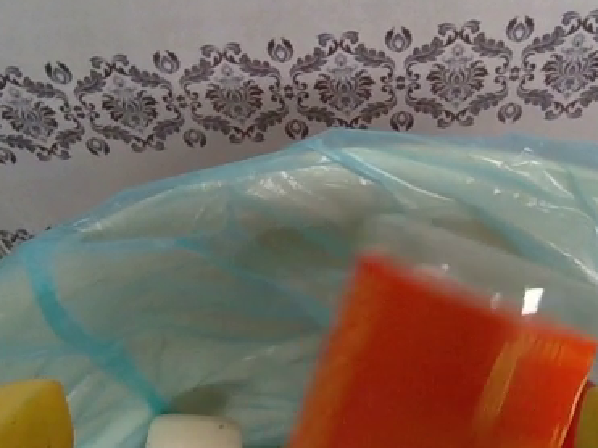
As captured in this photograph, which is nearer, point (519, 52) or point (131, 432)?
point (131, 432)

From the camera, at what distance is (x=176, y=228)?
169mm

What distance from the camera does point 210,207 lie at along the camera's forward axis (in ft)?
0.558

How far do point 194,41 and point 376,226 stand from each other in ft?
0.598

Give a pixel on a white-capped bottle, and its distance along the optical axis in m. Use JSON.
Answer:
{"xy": [192, 445], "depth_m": 0.207}

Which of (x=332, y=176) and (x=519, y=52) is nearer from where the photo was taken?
(x=332, y=176)

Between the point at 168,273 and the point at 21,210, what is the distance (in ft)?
0.978

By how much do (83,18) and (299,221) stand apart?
7.72 inches

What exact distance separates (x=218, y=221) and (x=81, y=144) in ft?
0.772

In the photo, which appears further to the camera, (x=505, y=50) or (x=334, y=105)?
(x=334, y=105)

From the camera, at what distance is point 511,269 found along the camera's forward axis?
176mm

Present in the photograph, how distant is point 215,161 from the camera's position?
0.385 meters

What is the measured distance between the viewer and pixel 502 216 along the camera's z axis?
167 millimetres

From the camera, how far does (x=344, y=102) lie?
1.133 ft

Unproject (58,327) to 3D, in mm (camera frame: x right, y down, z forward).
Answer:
(-61, 26, 163)

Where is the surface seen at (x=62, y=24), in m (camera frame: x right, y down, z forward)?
(-0.117, -0.099, 0.311)

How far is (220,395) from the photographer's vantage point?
23.3cm

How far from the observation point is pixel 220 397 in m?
0.234
